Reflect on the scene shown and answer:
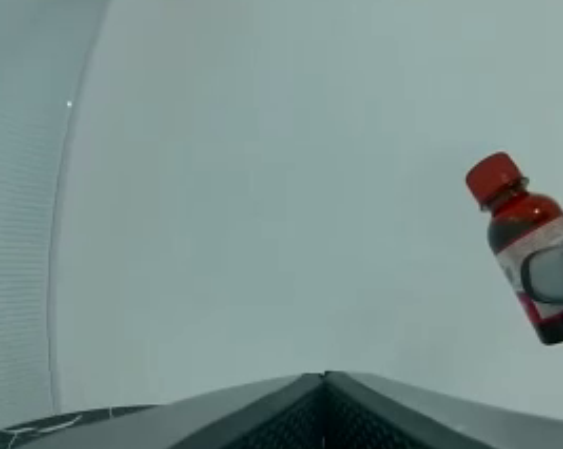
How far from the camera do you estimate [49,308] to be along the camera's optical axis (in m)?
1.08

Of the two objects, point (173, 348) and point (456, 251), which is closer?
point (456, 251)

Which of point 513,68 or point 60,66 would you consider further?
point 60,66

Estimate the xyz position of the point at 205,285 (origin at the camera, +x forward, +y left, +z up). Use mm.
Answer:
(1058, 255, -204)

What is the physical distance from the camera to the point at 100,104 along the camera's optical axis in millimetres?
1152

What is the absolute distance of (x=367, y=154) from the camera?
0.83m

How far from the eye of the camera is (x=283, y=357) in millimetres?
913

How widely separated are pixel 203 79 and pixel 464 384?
4.287 ft

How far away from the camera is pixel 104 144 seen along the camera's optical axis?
1201 millimetres

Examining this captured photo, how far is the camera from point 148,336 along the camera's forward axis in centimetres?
116.8

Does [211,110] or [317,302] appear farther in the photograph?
[211,110]

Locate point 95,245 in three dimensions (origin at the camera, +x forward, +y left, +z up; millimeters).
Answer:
(1312, 805, -95)

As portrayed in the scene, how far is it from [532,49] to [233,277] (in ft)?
3.64

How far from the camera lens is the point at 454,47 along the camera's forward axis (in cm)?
73.0

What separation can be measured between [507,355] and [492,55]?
79.4 cm

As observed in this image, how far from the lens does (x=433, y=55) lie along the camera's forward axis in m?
0.76

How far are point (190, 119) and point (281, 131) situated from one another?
15.71 inches

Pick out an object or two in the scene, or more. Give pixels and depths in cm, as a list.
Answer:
- bottle (530, 247): 12.4 cm
